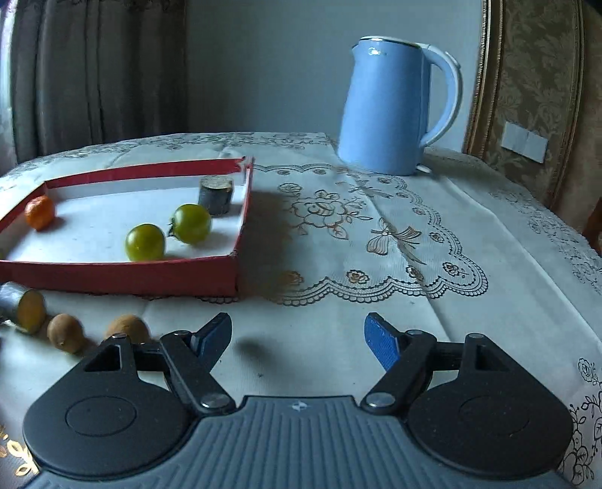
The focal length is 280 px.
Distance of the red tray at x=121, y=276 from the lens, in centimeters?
16.1cm
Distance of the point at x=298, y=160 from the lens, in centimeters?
42.9cm
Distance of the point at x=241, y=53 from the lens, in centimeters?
96.3cm
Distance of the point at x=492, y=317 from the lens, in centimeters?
18.3cm
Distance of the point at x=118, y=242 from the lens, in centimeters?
22.5cm
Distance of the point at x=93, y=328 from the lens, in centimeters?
14.8cm
